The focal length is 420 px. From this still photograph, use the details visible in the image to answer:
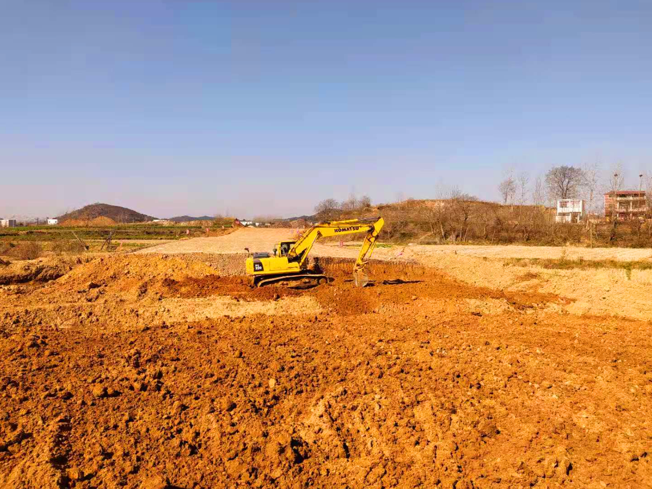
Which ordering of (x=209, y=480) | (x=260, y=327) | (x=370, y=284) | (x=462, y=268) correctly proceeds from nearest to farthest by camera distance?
(x=209, y=480), (x=260, y=327), (x=370, y=284), (x=462, y=268)

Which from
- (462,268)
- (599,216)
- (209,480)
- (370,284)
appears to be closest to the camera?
(209,480)

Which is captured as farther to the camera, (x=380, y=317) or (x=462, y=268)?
(x=462, y=268)

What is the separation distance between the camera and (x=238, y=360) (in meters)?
7.86

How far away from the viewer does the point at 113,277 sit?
1638 cm

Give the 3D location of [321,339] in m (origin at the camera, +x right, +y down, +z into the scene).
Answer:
(-0.10, 2.09, 9.25)

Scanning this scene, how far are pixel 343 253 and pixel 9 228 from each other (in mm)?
46732

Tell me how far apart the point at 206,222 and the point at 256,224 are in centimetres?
1299

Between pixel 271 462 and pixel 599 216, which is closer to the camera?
pixel 271 462

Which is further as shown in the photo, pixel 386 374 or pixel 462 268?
pixel 462 268

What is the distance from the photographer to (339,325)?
10.6 metres

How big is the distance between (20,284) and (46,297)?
12.4ft

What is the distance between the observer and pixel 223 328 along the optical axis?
10285mm

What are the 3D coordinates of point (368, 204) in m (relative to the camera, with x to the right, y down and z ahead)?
(5.93, -5.56, 58.29)

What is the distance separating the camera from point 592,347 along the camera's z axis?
334 inches

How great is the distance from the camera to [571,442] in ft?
17.2

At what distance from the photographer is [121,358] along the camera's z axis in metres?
7.89

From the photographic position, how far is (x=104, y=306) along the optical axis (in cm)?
1199

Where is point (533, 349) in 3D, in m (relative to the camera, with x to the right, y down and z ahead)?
(4.10, 2.07, 8.32)

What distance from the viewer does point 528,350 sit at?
27.1 ft

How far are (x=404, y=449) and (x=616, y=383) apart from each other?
3.92 metres

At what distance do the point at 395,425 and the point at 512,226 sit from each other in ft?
106

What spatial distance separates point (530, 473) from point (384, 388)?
2435mm
